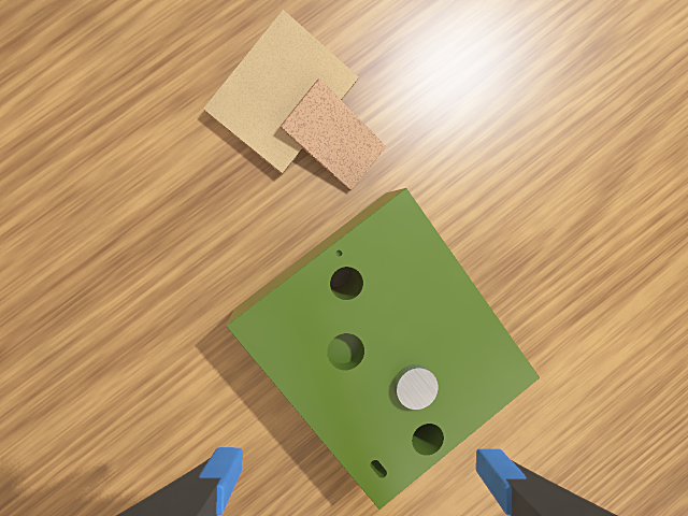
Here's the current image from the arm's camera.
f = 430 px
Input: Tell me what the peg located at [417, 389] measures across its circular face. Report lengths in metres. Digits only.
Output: 0.03
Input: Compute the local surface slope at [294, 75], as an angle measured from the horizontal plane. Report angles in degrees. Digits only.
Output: 0
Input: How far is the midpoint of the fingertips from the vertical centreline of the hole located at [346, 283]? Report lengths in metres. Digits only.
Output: 0.04
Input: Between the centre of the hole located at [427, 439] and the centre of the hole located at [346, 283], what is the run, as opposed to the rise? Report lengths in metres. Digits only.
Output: 0.14
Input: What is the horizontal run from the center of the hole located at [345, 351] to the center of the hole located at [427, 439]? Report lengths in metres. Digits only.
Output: 0.10
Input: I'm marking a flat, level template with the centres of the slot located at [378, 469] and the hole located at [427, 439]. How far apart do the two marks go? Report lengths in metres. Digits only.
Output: 0.04
